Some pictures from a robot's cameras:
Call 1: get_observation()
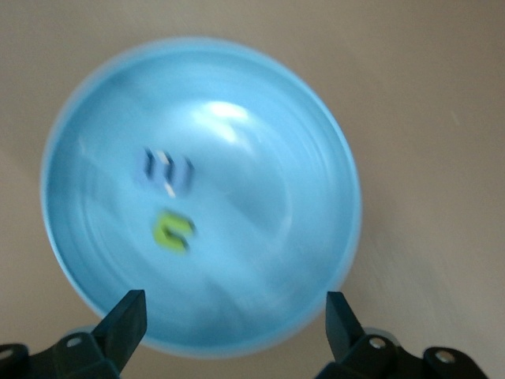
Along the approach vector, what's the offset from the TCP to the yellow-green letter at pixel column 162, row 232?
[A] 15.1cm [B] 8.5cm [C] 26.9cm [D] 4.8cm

D

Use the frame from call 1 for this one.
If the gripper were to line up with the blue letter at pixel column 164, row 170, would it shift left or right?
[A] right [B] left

B

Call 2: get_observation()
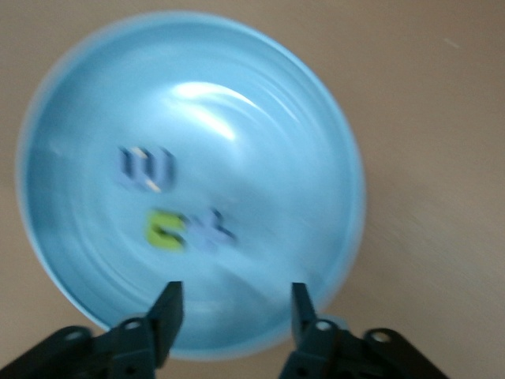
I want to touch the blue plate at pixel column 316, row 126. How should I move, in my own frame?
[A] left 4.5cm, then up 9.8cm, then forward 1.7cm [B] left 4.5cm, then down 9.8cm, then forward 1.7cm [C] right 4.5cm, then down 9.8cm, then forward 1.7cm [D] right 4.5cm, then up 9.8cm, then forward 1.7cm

D

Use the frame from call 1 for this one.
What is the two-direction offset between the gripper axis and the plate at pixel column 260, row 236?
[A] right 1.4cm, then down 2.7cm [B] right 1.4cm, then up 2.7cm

B

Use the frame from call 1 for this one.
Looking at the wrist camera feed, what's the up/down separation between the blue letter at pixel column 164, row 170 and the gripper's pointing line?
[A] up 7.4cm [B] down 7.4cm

A

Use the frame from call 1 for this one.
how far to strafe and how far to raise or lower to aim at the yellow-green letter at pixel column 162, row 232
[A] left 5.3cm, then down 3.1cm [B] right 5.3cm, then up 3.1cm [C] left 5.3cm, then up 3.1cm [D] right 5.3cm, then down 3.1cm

C

